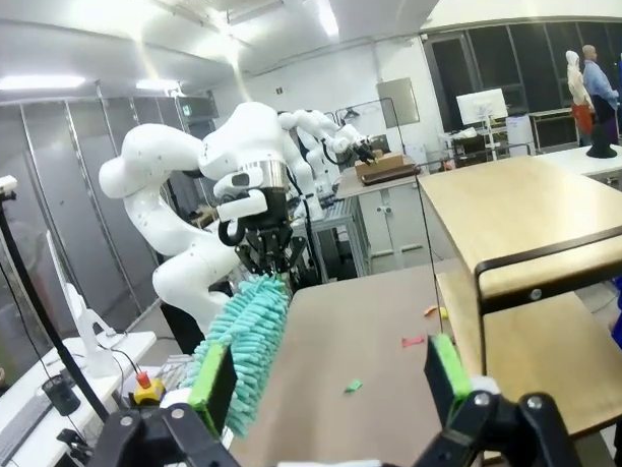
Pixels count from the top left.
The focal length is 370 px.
1. Estimate the real-world distance between the shelf seen at (517,233) and the point at (238,125). Tell me briefly.
~0.53 m
2. How far off is the shelf seen at (517,233) from whoever took this picture? Tell me briefly.
0.27 m, roughly.
3. From the camera's point of view, which is nearer: the point at (92,194) or the point at (504,172)? Tell me briefly.
The point at (504,172), it seems.
4. From the camera, how far is the point at (135,257)? Tell me briefly.
Maybe 3.85 m.
5. Say the depth of the point at (238,125). Tell me briefly.
0.65 m from the camera.
